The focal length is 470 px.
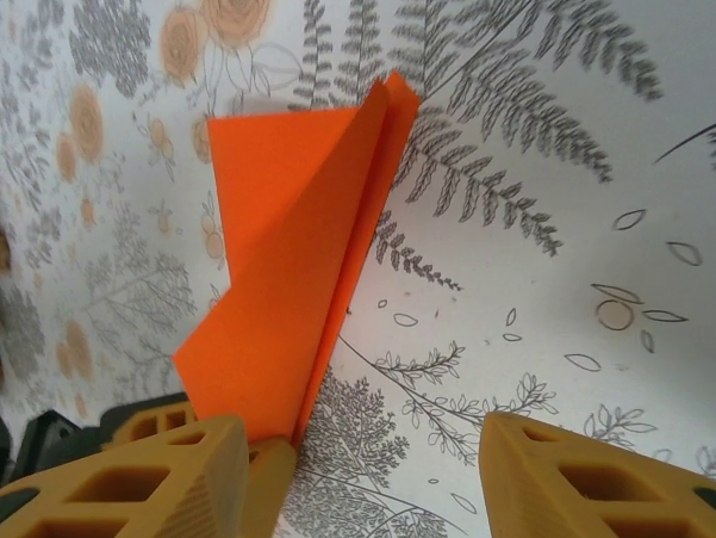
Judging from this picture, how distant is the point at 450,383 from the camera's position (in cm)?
13.9

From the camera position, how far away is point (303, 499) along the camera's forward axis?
0.200m

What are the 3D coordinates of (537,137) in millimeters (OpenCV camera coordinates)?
(42, -31, 109)

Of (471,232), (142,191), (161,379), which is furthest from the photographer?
(161,379)

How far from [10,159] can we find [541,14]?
15.89 inches

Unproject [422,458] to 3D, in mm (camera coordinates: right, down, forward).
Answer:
(21, 61, 152)

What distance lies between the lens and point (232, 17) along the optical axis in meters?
0.167

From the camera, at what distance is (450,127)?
122mm

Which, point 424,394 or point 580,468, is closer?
point 580,468

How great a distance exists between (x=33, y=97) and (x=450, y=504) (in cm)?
34.1

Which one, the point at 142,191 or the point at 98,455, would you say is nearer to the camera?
the point at 98,455

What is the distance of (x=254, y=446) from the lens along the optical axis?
0.567 ft

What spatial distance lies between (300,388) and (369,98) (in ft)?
0.333

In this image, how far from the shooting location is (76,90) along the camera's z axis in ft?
0.857

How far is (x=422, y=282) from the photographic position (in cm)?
13.8

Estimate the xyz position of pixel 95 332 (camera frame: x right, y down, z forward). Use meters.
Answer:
(-0.177, 0.043, 0.316)

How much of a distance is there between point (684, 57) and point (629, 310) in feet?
0.170

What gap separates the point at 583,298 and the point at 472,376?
1.54 inches

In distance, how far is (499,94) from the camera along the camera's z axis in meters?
0.112

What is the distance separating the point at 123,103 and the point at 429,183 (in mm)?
178

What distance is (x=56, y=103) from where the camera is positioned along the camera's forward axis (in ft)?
0.927

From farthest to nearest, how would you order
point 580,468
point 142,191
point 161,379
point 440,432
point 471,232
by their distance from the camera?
point 161,379 → point 142,191 → point 440,432 → point 471,232 → point 580,468

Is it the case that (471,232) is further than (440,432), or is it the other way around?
(440,432)
